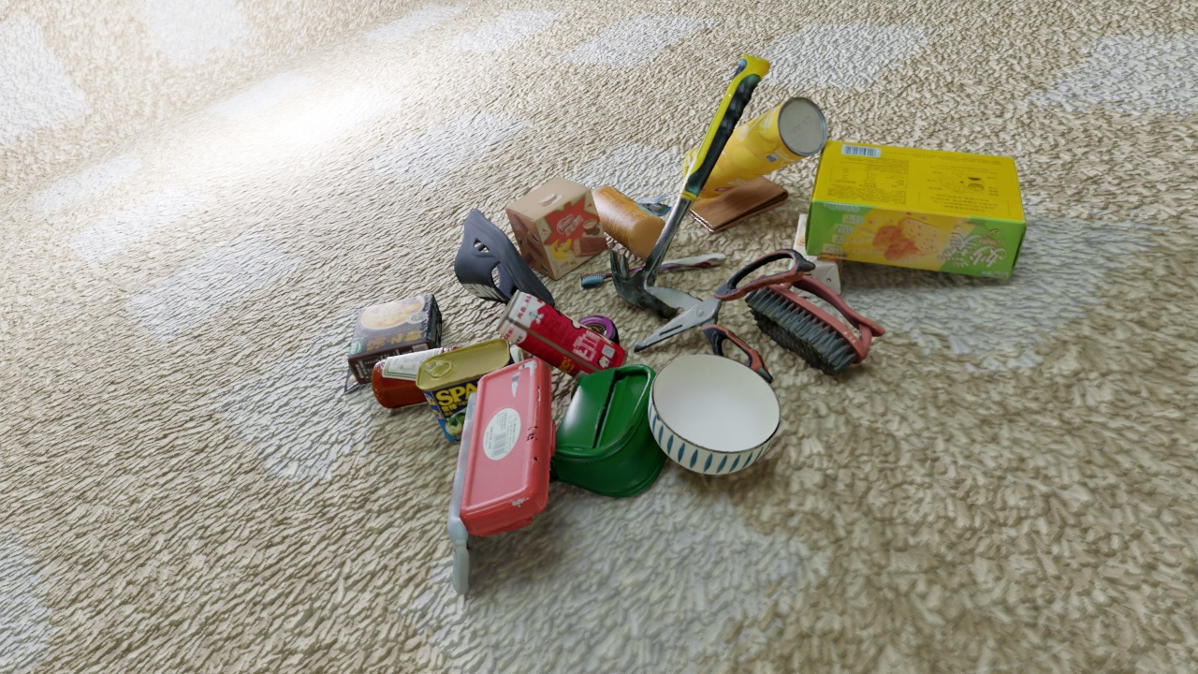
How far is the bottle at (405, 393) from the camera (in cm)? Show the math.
Edge pixels: (371, 389), (524, 354)
Physical span ≈ 17.6 cm
Apparent span = √((524 − 371)² + (389 − 354)²) = 157 px
Focal length ≈ 860 px
Depth = focal length × physical span ÷ apparent span = 860 × 17.6 ÷ 157 = 96.4 cm
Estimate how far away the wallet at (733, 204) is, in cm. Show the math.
Edge pixels: (697, 220), (782, 187)
Physical span ≈ 12.2 cm
Apparent span = √((782 − 697)² + (220 − 187)²) = 91 px
Depth = focal length × physical span ÷ apparent span = 860 × 12.2 ÷ 91 = 115.3 cm
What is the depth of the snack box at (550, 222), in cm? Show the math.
Edge pixels: (518, 249), (595, 206)
Physical span ≈ 11.6 cm
Apparent span = √((595 − 518)² + (249 − 206)²) = 88 px
Depth = focal length × physical span ÷ apparent span = 860 × 11.6 ÷ 88 = 113.4 cm
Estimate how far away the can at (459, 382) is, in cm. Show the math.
Edge pixels: (513, 345), (446, 438)
Physical span ≈ 12.1 cm
Apparent span = √((513 − 446)² + (438 − 345)²) = 115 px
Depth = focal length × physical span ÷ apparent span = 860 × 12.1 ÷ 115 = 90.5 cm
